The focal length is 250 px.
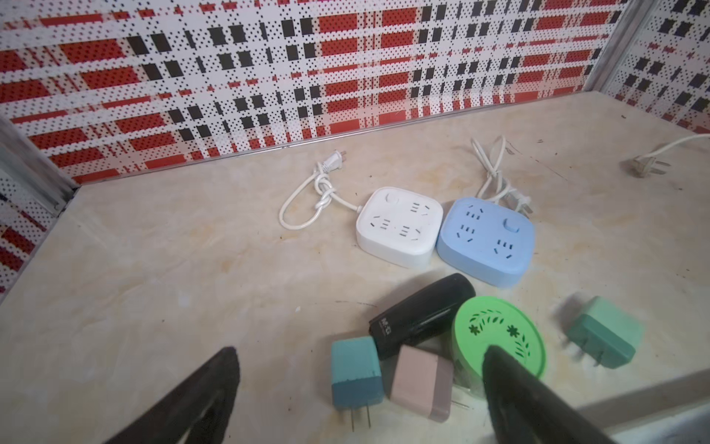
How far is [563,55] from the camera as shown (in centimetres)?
59.9

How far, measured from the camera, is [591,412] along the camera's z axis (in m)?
0.205

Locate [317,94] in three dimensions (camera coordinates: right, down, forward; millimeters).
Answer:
(-87, -234, 501)

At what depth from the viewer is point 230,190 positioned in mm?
404

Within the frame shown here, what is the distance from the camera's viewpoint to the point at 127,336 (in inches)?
10.04

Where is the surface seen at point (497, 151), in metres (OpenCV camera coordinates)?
(0.250, -0.116, 0.458)

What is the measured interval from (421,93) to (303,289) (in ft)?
1.619

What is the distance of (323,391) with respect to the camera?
0.220 meters

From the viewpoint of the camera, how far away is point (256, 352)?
0.242 meters

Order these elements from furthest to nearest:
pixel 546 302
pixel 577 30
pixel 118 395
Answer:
pixel 577 30 → pixel 546 302 → pixel 118 395

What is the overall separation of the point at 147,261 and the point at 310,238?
0.206 m

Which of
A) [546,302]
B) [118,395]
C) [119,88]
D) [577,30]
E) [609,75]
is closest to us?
[118,395]

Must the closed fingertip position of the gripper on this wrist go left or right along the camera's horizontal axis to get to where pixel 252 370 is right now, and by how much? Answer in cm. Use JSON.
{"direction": "left", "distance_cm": 10.0}

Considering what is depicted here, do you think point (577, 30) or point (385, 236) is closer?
point (385, 236)

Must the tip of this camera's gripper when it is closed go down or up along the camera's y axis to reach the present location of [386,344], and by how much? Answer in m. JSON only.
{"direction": "down", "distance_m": 0.051}

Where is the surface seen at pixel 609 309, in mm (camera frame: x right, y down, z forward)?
(235, 80, 235)

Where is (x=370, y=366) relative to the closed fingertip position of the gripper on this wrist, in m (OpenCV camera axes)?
(0.009, 0.063, 0.113)

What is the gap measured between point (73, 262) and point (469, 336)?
47.1 cm

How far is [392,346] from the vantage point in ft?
0.719

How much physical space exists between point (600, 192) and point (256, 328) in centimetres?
51.1

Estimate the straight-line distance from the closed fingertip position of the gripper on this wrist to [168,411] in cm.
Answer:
5.7

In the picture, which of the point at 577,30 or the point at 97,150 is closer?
the point at 97,150

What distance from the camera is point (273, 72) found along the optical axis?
44.9cm

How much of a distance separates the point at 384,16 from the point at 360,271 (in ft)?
1.402

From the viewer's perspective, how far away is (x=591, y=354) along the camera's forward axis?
23.2 centimetres

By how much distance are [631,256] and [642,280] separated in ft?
0.102
